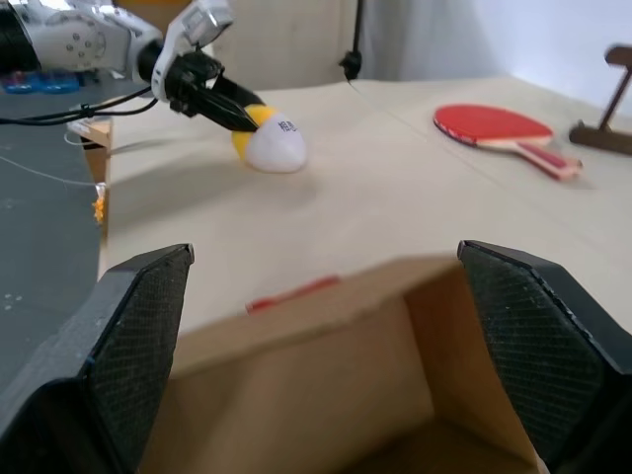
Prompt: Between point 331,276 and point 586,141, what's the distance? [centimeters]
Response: Roughly 46.1 cm in a straight line.

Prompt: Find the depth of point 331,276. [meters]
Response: 0.286 m from the camera.

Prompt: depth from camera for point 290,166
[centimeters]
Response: Around 40.5 cm.

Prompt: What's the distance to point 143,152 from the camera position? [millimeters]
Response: Maybe 419 mm.

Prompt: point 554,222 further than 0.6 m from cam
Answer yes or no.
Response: No

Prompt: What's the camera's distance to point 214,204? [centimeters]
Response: I'd say 35.9 cm.

